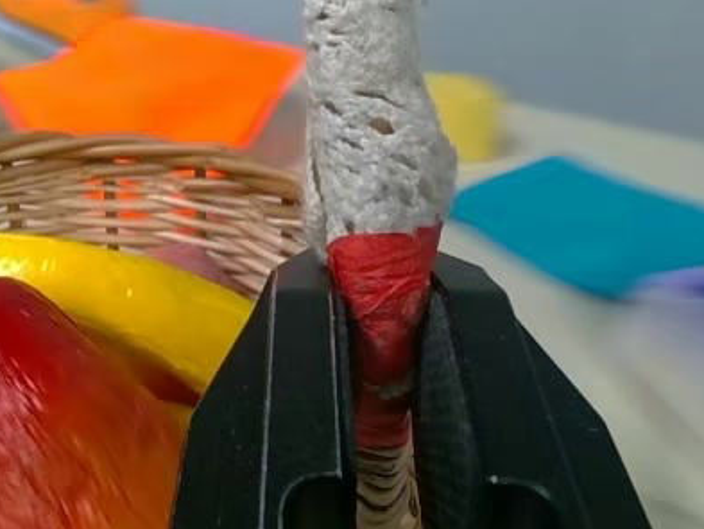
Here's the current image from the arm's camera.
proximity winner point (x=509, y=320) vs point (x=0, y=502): Point (x=509, y=320).
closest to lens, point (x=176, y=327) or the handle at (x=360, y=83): The handle at (x=360, y=83).
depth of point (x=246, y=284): 242 millimeters.
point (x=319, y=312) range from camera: 72 millimeters.
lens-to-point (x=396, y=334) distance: 77 millimeters.
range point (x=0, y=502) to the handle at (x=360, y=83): 100 millimeters.
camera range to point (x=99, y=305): 189 millimeters.
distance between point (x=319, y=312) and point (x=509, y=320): 20 millimeters.
